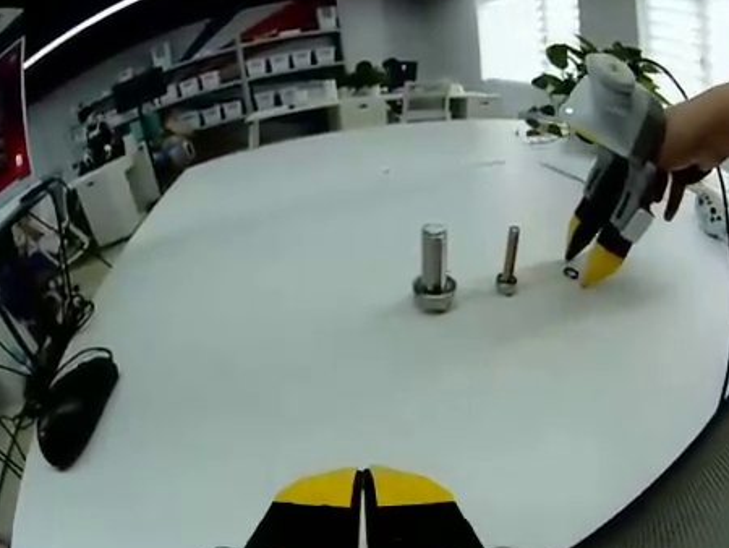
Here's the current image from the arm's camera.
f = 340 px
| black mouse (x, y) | (85, 394) |
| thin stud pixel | (509, 260) |
